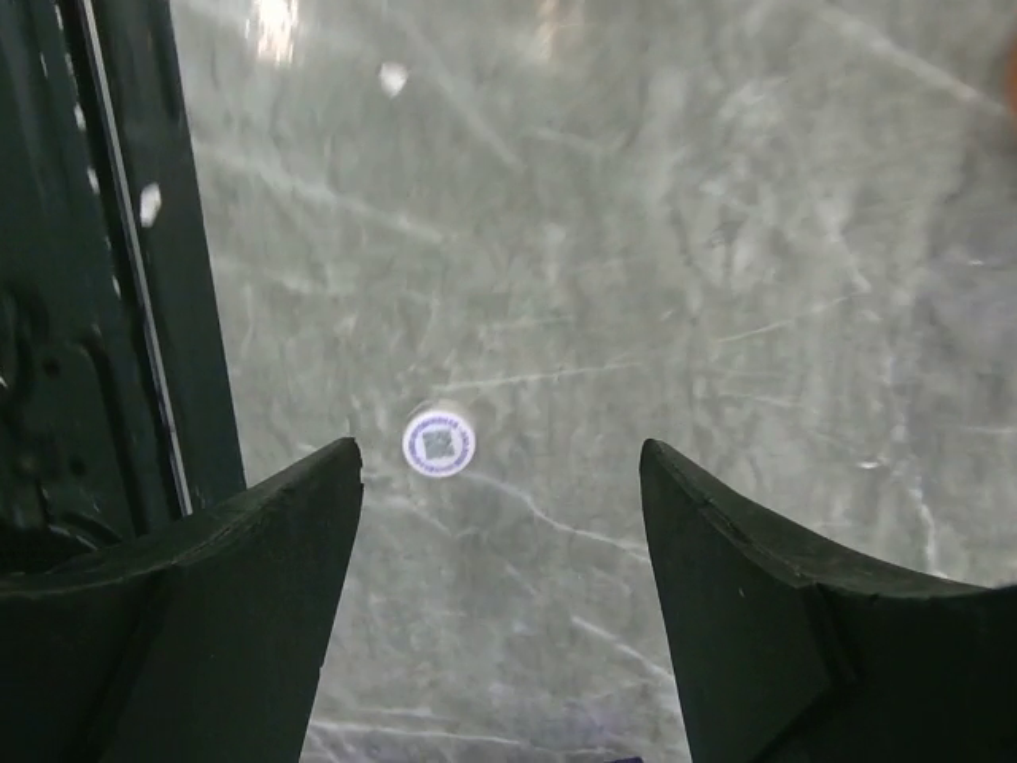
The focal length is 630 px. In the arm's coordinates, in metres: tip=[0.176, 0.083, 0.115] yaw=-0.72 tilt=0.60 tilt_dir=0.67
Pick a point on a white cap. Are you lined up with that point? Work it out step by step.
White cap: pixel (440, 441)
Going straight down, the gripper lands at: (476, 348)
Offset right in the image: about -0.015 m
Offset up in the image: about -0.034 m
Image right, in the arm's axes = (cos(yaw), sin(yaw)) = (cos(-0.72), sin(-0.72)) = (0.752, -0.659)
Image up, in the arm's axes = (-sin(yaw), cos(yaw)) = (0.659, 0.752)
Move = offset right * image right + offset up * image up = -0.015 * (0.752, -0.659) + (-0.034) * (0.659, 0.752) = (-0.034, -0.016) m
Target = tip + move = (0.176, 0.083) + (-0.034, -0.016) = (0.142, 0.067) m
Distance to move = sqrt((-0.034)^2 + (-0.016)^2) = 0.038 m
Lined up (within 0.02 m)? 0.038 >= 0.02, so no
